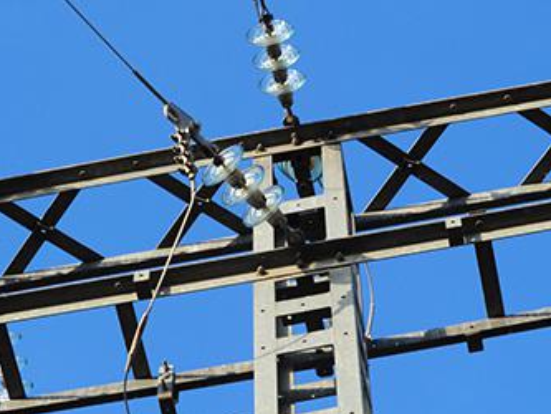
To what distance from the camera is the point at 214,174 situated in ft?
34.8

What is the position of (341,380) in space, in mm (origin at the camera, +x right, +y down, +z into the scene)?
(323, 843, 10130)

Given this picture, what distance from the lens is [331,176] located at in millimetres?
11391

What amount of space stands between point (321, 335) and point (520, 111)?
2.03 m

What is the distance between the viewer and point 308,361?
34.7 feet

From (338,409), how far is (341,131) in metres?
2.15

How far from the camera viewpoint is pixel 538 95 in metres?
11.7

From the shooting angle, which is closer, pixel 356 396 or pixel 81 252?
pixel 356 396

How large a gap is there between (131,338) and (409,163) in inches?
75.5

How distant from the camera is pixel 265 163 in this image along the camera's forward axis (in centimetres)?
1155

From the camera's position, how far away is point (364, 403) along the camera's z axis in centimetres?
1011

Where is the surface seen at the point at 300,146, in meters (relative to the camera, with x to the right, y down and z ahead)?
(0.14, -0.34, 11.59)

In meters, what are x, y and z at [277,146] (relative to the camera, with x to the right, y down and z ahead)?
(0.01, -0.34, 11.62)

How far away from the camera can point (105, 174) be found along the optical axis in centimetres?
1186

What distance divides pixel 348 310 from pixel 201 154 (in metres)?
1.16

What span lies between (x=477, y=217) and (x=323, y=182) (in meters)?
1.06

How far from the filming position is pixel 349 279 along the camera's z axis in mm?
10667

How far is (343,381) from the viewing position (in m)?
10.1

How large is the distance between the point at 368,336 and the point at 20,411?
1938mm
